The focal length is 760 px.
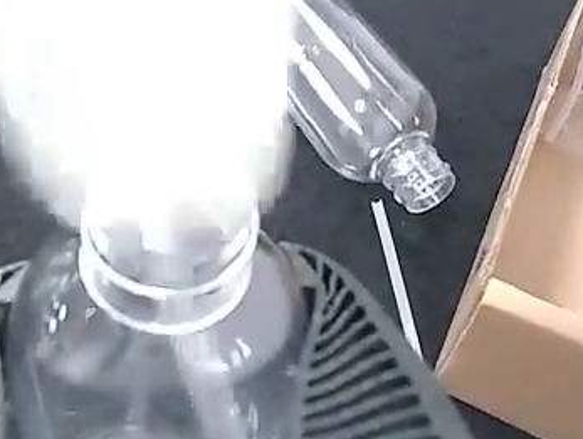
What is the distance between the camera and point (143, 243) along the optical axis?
3.51 inches

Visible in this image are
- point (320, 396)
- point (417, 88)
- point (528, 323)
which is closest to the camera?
point (320, 396)

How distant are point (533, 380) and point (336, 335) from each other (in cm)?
11.4

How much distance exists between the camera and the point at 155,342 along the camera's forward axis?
0.324 ft

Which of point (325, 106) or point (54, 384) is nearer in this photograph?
point (54, 384)

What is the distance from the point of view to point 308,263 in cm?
11.6

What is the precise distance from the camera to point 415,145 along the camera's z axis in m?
0.246

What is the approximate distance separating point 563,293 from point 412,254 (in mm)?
44

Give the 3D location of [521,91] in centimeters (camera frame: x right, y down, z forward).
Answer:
(8.3, -4.7, 29.1)

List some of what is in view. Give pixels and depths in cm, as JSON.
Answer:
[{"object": "upright bottle", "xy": [153, 414], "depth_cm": 10.3}]

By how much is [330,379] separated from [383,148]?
0.517 ft

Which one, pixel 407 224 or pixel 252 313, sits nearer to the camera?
pixel 252 313

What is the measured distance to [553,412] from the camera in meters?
0.210

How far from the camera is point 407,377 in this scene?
98mm

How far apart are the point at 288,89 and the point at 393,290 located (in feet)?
0.256

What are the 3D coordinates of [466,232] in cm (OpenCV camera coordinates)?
(5.5, 0.4, 25.6)

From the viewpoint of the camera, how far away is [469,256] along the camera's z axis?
25.1cm

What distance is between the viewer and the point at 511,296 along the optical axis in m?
0.189
